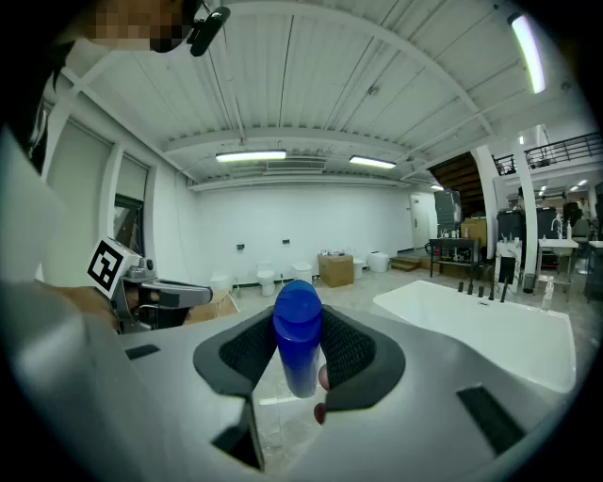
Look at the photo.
Give me the depth of the surface at <331, 200>. Answer in m. Answer: 3.80
For the surface at <333, 165> and the surface at <195, 172>, which is farther from the camera? Answer: surface at <333, 165>
Could you check which is nearer to the camera, the surface at <350, 234> or the surface at <375, 130>? Answer: surface at <375, 130>
depth from camera for the surface at <246, 265>
Answer in m. Answer: 3.38
Say the depth of the surface at <285, 185>. Answer in m. Answer: 3.56
